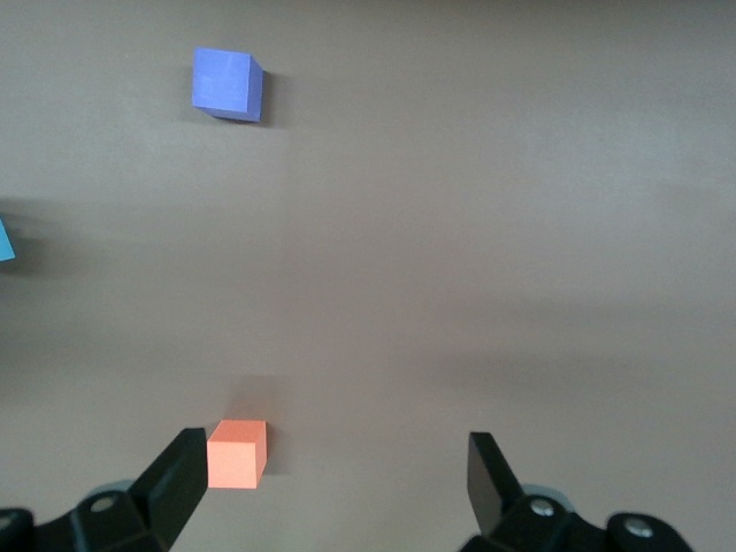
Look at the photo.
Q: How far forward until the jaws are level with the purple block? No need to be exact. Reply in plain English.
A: 34 cm or so.
